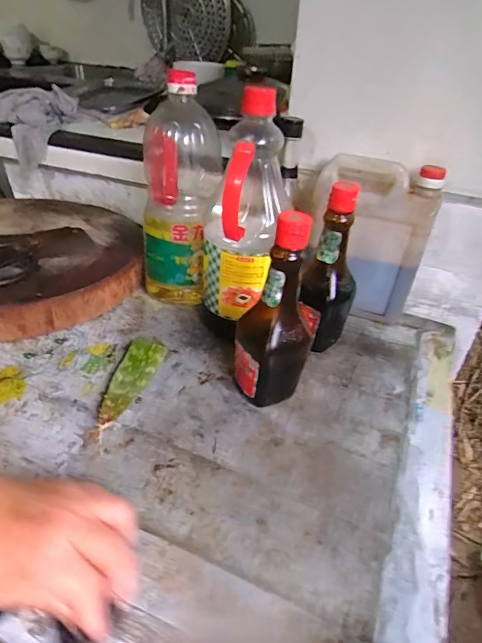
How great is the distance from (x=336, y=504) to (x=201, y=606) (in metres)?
0.141

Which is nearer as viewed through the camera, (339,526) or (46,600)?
(46,600)

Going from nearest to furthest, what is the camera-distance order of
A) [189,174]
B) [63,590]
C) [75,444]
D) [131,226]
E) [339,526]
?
[63,590] < [339,526] < [75,444] < [189,174] < [131,226]

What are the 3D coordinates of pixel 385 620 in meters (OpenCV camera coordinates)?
(0.105, 0.216, 0.298)

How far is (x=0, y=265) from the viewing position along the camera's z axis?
1.796 feet

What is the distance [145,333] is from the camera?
1.786 ft

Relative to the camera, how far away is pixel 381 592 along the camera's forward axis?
0.311m

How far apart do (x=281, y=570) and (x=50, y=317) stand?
38.3 cm

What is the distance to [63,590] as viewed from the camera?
0.840 ft

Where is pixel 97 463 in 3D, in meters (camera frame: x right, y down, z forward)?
(-0.132, 0.130, 0.378)

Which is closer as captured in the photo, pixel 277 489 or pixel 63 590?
pixel 63 590

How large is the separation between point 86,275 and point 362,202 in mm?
380

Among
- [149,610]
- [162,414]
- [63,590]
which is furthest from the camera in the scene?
[162,414]

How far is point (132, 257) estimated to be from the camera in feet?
1.997

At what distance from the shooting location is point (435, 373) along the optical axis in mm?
544

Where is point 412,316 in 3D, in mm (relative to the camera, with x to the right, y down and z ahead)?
(273, -7, 652)

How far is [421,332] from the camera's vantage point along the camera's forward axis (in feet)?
1.977

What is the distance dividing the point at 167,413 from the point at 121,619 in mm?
184

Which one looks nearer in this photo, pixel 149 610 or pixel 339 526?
pixel 149 610

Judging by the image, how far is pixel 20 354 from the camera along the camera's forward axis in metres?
0.489

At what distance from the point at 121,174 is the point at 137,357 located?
0.380m

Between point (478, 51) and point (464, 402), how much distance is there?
1105mm

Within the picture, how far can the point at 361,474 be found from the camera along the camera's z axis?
39.5 centimetres
